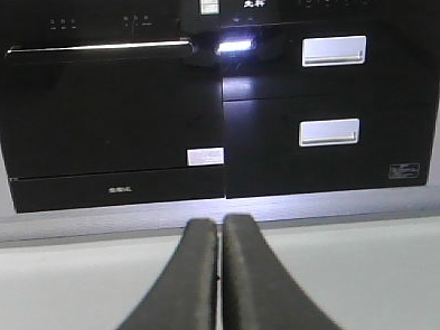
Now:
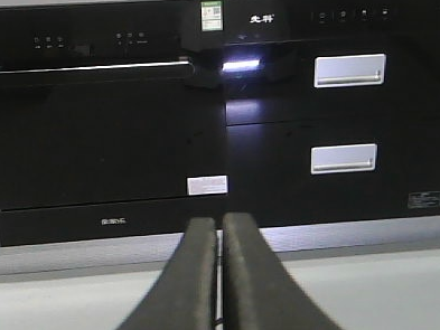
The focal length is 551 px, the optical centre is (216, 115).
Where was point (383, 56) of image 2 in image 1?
[364, 38]
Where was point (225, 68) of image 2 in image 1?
[221, 49]
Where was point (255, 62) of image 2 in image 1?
[248, 42]
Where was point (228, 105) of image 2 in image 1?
[224, 82]
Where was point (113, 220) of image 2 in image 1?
[120, 189]
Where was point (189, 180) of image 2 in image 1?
[189, 152]
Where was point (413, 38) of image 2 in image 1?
[391, 21]
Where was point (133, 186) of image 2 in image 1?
[138, 157]
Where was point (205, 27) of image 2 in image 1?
[203, 10]
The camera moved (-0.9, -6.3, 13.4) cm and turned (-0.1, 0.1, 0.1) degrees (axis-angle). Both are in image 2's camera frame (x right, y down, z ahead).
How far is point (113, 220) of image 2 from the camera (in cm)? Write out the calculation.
In image 1: (120, 189)
Lens distortion: small
Corrected for the turn = (120, 189) rotated by (0.1, -0.1, -0.1) degrees = (119, 188)
Shift in y = 188 − 220 = -32 px
Pixels from centre = 188 − 115 = 73 px
Depth = (focal length × move down − pixels from centre × move ahead) / shift = (551 × (-6.3) − 73 × 13.4) / (-32) = (-3471.3 − 978.2) / (-32) = -4449.5 / (-32) = 139.0 cm
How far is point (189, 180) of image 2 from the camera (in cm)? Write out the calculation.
In image 1: (189, 152)
Lens distortion: small
Corrected for the turn = (189, 152) rotated by (0.1, -0.1, -0.1) degrees = (188, 151)
Shift in y = 151 − 180 = -29 px
Pixels from centre = 151 − 115 = 36 px
Depth = (focal length × move down − pixels from centre × move ahead) / shift = (551 × (-6.3) − 36 × 13.4) / (-29) = (-3471.3 − 482.4) / (-29) = -3953.7 / (-29) = 136.3 cm
